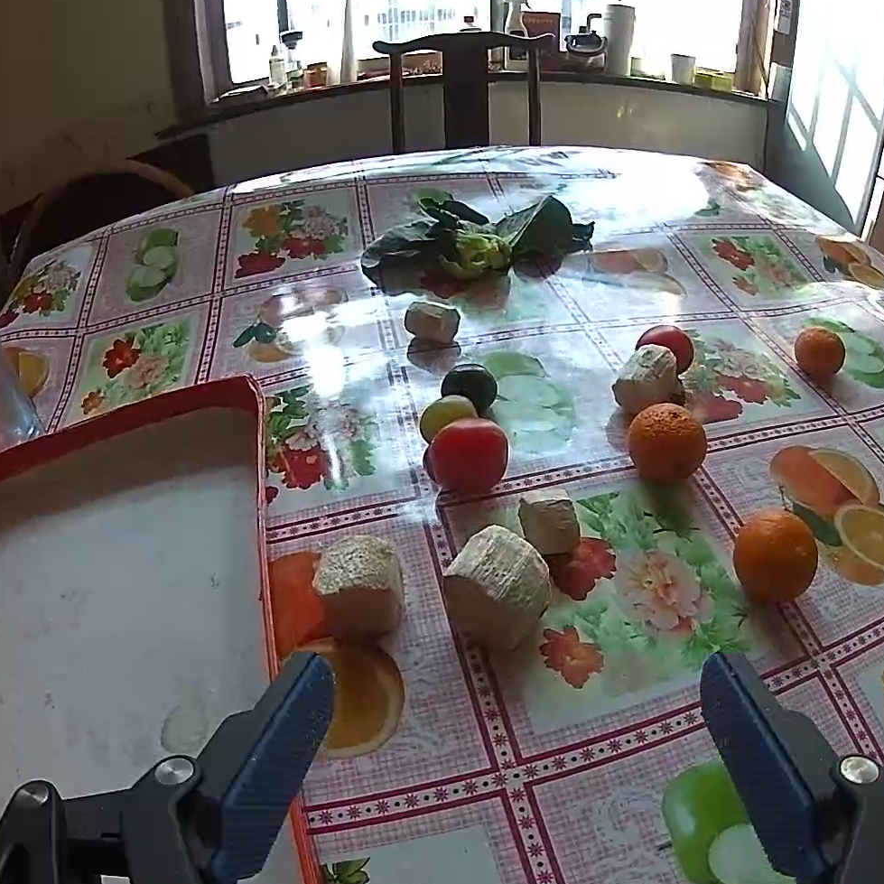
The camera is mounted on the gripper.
**how wide the beige chunk at <496, 585> is, in centimetres? A rough figure will do.**
Maybe 3cm.

**In this picture, how far from the camera is the beige chunk at <496, 585>, in centimetres? A rough figure will do.**
It's about 18cm away.

**Please report the distance between the lens and the red-rimmed white tray. Answer in centimetres. A rough figure will do.**
Estimated at 19cm.

